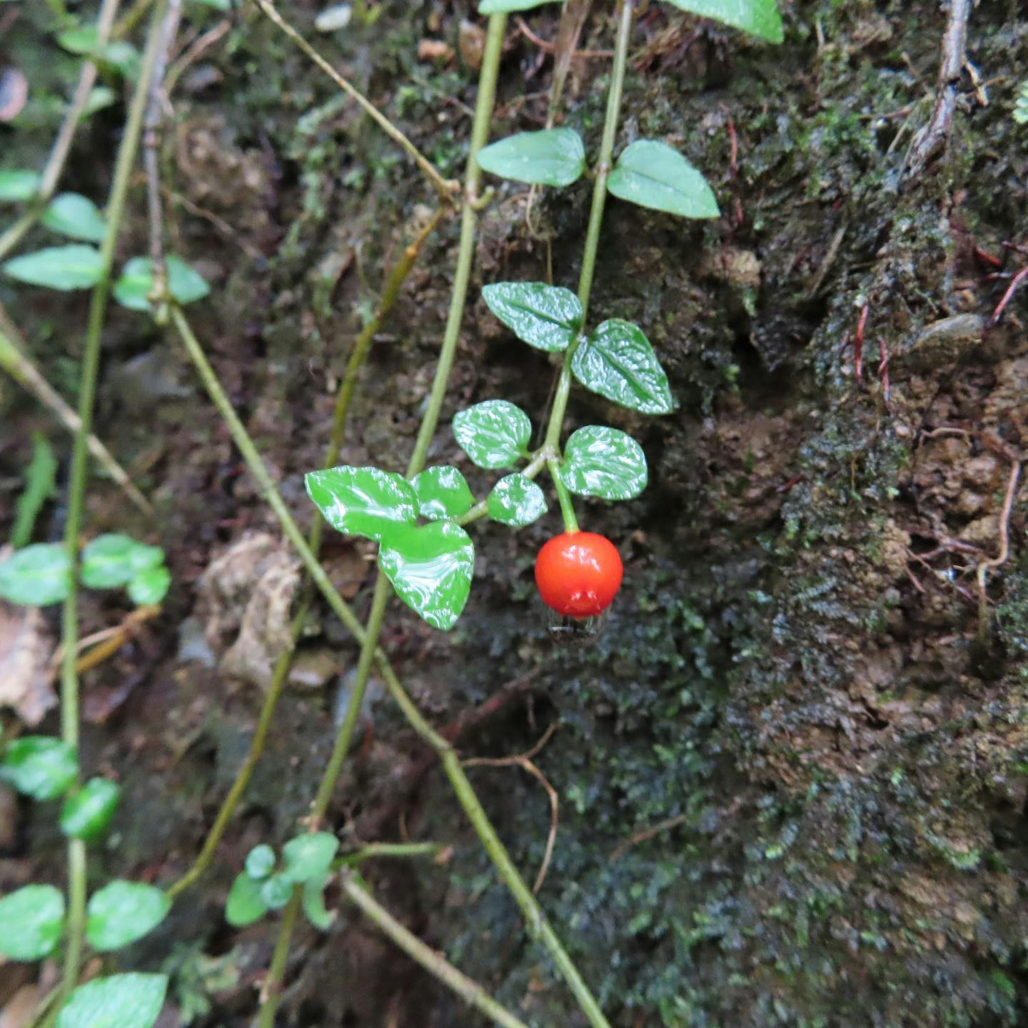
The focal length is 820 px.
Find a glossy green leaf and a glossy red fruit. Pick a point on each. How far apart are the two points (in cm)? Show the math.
Glossy green leaf: at (661, 181), depth ~ 9.1 cm
Glossy red fruit: at (579, 574), depth ~ 7.5 cm
Offset in the image plane ~ 4.3 cm
Depth offset = 9.1 - 7.5 = 1.6 cm
Total distance = sqrt(offset in the image plane**2 + depth offset**2) = sqrt(4.3**2 + 1.6**2) = 4.6 cm
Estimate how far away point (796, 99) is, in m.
0.095
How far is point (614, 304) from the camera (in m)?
0.103
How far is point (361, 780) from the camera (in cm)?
12.7
